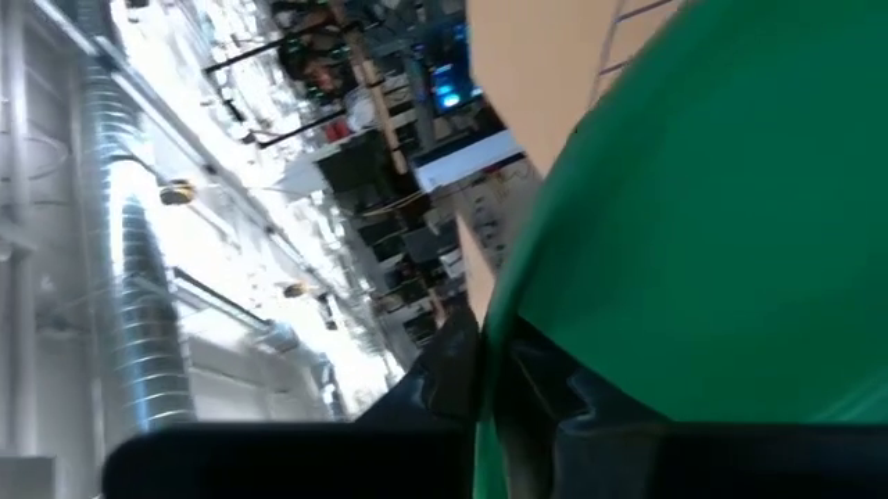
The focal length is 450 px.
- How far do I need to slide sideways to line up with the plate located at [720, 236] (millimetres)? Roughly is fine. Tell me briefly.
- Just about 67 mm to the right.
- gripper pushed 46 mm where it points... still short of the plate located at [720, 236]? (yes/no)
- no
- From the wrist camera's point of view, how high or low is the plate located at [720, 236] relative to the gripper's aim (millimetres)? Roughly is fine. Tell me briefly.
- Should be 14 mm up.
